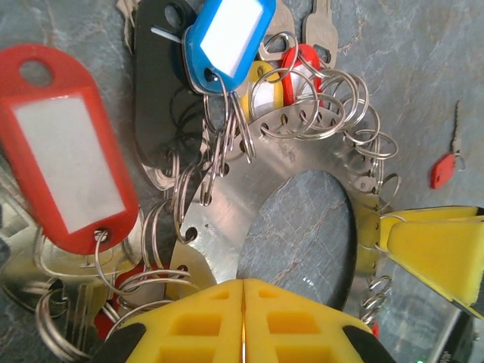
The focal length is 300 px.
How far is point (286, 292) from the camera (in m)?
0.080
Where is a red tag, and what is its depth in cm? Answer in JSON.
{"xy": [442, 172], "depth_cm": 25.1}
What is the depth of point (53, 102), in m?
0.063
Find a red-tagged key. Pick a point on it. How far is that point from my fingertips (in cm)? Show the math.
Where the fingertips would meet: pixel (242, 292), depth ~ 9.4 cm
Red-tagged key: pixel (57, 138), depth ~ 6.4 cm
Forward = object depth - fingertip depth = 6.4 - 9.4 = -3.0 cm
Right of the fingertips ~ -4.0 cm
Down from the fingertips ~ -4.4 cm
Total distance = sqrt(forward**2 + right**2 + down**2) = sqrt((-3.0)**2 + (-4.0)**2 + (-4.4)**2) = 6.7 cm
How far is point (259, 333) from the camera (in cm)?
6.1
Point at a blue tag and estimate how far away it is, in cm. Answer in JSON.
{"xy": [224, 38], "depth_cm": 8.8}
